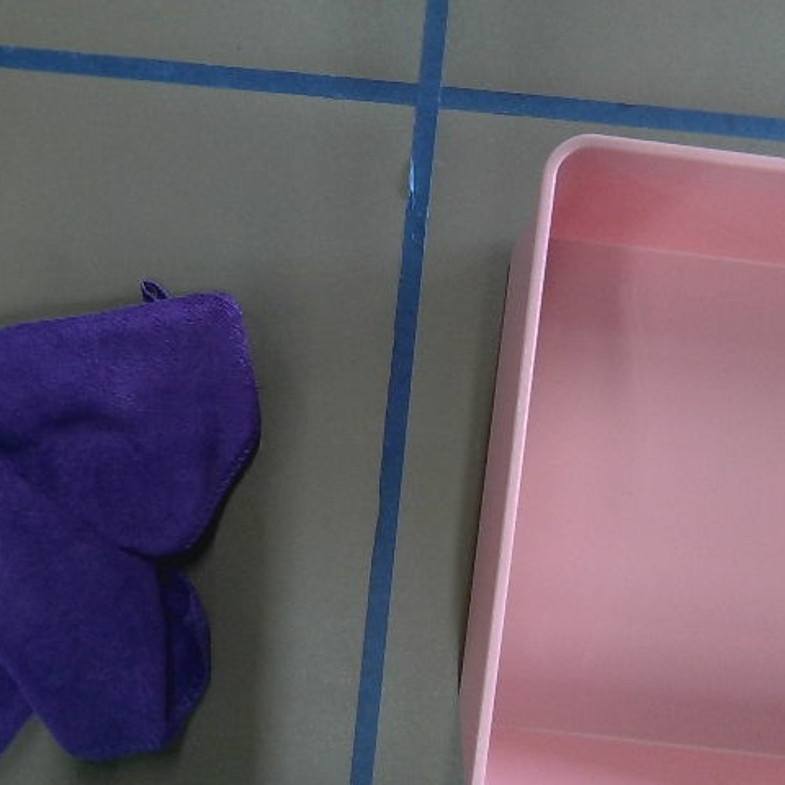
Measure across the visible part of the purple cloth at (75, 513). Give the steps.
Actual size ~ 18.6 cm
Edge pixels: (26, 325), (138, 750)
Size in pixels = sqrt((138 - 26)**2 + (750 - 325)**2) = 440 px
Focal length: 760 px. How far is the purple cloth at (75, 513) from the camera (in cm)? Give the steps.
Distance from the camera = focal length * actual size / size in pixels = 760 * 18.6 / 440 = 32.1 cm
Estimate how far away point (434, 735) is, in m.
0.34
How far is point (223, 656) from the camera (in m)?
0.34
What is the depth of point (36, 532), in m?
0.31
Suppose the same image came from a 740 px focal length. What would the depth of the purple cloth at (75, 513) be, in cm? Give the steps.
Distance from the camera = focal length * actual size / size in pixels = 740 * 18.6 / 440 = 31.3 cm
